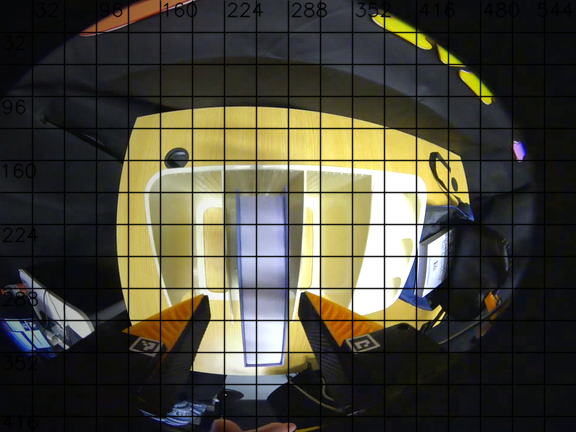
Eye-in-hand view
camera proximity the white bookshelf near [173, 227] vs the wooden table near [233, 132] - the white bookshelf
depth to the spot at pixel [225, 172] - 179 mm
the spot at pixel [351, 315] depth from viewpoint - 111 mm
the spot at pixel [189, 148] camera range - 321 mm
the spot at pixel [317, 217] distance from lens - 368 mm
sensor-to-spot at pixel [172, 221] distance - 218 mm
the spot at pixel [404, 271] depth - 250 mm
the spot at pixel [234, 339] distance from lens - 329 mm
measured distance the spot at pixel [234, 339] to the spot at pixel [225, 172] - 391 mm
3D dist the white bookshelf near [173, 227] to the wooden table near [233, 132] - 251 mm
